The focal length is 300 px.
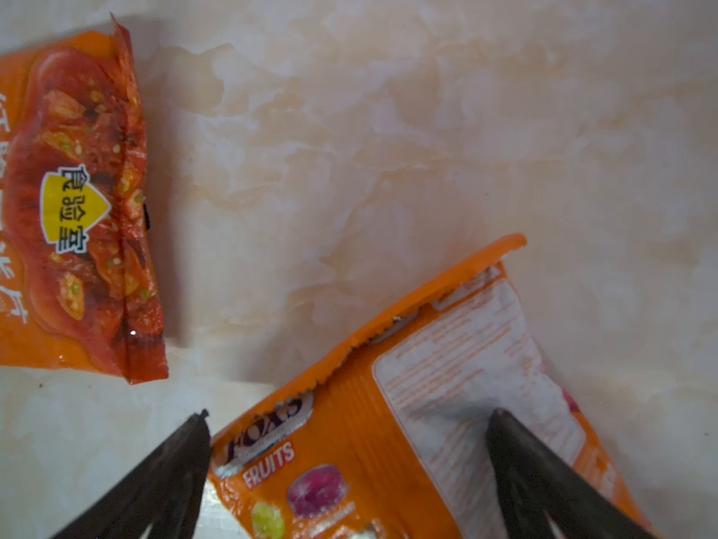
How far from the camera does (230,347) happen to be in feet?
0.443

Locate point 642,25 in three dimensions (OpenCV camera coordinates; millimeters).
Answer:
(109, -88, 117)

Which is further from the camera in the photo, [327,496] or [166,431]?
[166,431]

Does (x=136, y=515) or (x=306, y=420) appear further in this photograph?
(x=306, y=420)

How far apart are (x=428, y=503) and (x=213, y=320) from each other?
0.345 feet

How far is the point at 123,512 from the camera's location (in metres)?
0.062

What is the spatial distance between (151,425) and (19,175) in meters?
0.114

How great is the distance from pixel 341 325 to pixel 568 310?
0.091 meters

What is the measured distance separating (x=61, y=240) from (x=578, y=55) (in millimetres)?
216

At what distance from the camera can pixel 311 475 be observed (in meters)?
0.096

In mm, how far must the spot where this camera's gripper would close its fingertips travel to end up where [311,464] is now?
15

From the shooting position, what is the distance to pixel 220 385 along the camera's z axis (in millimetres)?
136

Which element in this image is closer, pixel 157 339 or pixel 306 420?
pixel 306 420

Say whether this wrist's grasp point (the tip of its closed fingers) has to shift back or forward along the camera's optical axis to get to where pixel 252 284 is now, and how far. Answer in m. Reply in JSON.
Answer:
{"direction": "forward", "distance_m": 0.036}

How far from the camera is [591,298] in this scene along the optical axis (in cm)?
12.3

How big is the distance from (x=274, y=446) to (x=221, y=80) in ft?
0.463

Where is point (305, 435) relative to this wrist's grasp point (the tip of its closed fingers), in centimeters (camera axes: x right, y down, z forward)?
(-1.3, 0.4, 0.4)

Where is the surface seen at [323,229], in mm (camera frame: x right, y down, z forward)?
(-16, -16, 129)

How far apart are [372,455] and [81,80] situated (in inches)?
6.69

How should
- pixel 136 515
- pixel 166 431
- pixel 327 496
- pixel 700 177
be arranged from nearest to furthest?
pixel 136 515
pixel 327 496
pixel 700 177
pixel 166 431

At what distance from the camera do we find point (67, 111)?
0.113 meters

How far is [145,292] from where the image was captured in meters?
0.123

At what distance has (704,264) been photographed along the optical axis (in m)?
0.120

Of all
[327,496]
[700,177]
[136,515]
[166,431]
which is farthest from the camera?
[166,431]

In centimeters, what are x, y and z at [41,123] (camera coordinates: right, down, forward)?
(-12.8, -5.5, 11.3)

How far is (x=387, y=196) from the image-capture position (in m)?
0.126

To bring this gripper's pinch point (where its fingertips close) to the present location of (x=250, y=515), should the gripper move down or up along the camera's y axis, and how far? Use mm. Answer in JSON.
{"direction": "down", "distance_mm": 29}
